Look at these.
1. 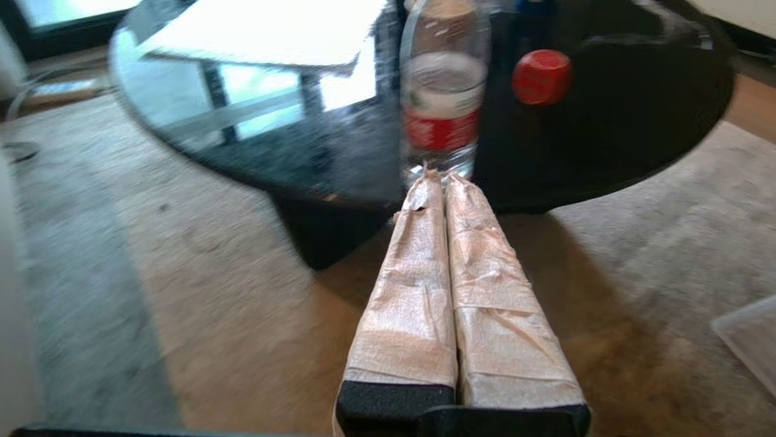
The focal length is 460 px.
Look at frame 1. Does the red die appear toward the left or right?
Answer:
Right.
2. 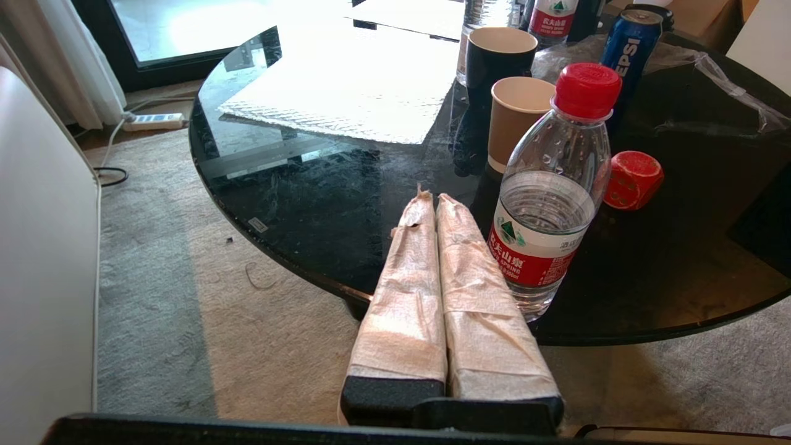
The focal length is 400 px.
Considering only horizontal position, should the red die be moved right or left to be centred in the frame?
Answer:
Left.
